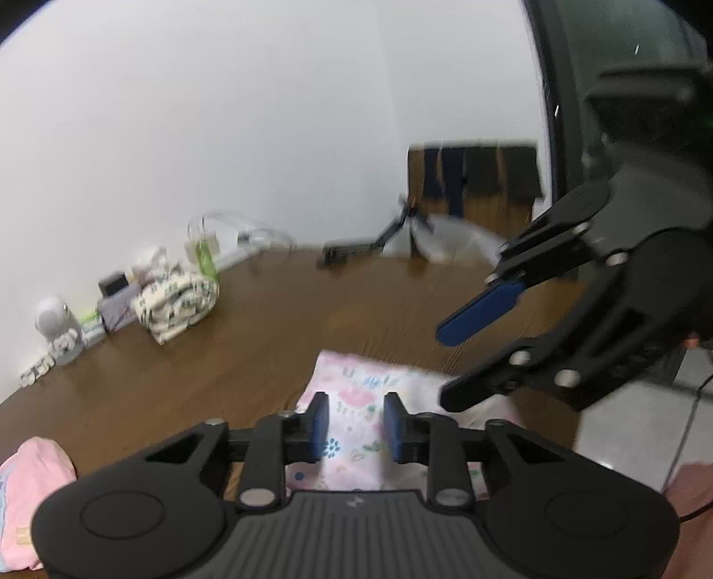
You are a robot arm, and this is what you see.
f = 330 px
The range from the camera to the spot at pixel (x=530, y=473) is 6.2cm.
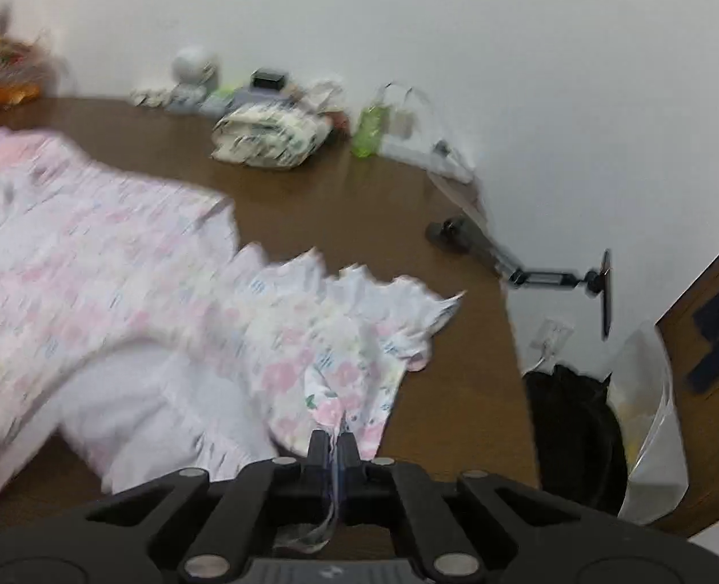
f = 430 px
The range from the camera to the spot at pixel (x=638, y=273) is 78.4cm.
